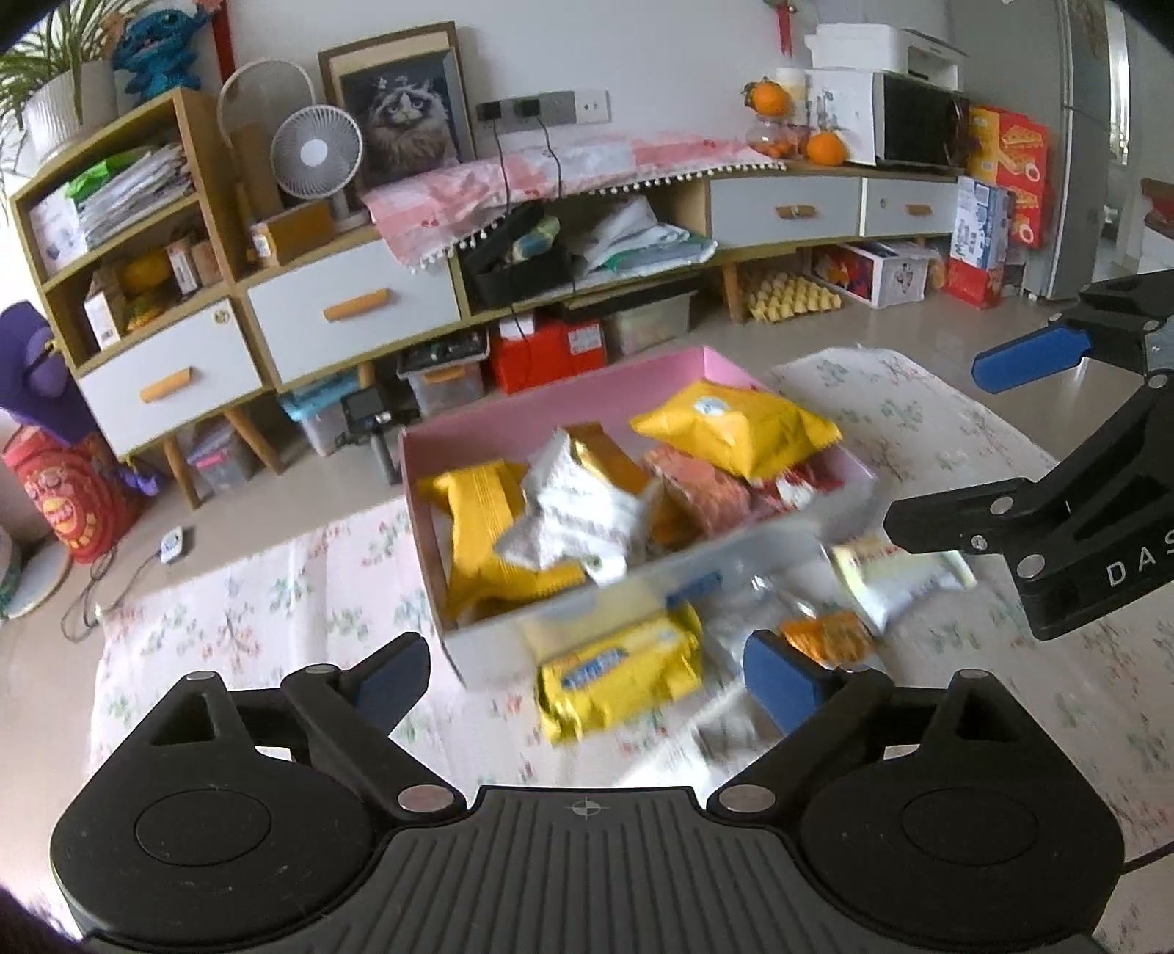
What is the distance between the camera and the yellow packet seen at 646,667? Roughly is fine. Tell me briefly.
Estimated at 23 centimetres.
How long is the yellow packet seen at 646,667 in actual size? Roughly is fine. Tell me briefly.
It's 8 centimetres long.
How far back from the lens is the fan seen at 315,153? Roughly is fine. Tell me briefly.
76 centimetres from the camera.
